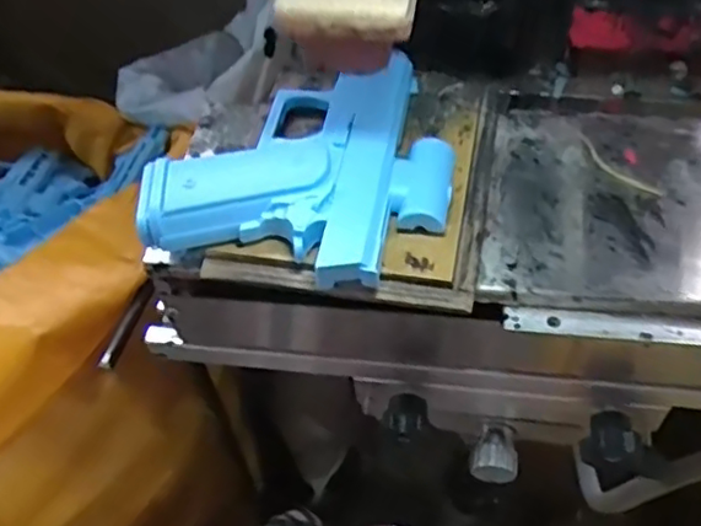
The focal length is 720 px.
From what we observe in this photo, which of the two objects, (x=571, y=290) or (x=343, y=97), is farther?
(x=343, y=97)

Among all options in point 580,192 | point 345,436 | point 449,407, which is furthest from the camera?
point 345,436

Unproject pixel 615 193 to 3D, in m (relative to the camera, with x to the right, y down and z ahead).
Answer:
(0.120, -0.031, 0.325)

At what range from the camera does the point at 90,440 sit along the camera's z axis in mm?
553

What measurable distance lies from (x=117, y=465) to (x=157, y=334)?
0.846 feet

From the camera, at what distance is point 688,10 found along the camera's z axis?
336 mm

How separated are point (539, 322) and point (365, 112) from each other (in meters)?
0.12

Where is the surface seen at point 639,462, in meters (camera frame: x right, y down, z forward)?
(0.135, 0.093, 0.338)

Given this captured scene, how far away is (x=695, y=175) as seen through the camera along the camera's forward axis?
1.070 ft

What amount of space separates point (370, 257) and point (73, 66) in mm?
1438

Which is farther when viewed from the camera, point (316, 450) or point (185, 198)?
point (316, 450)

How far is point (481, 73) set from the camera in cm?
42.1

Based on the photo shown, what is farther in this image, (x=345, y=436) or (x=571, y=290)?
(x=345, y=436)

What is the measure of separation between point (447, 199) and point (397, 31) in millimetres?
79

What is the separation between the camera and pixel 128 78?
29.98 inches

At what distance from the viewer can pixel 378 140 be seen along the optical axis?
1.027ft

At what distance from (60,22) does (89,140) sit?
2.751 ft

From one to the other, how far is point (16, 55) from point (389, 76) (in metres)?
1.23

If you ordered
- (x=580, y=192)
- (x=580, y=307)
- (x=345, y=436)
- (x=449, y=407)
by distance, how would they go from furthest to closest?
(x=345, y=436) → (x=449, y=407) → (x=580, y=192) → (x=580, y=307)

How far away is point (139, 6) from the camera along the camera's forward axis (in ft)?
5.31

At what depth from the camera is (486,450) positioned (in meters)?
0.39

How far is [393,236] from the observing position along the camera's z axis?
301 mm

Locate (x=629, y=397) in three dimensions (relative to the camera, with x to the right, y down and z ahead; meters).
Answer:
(0.136, 0.065, 0.351)
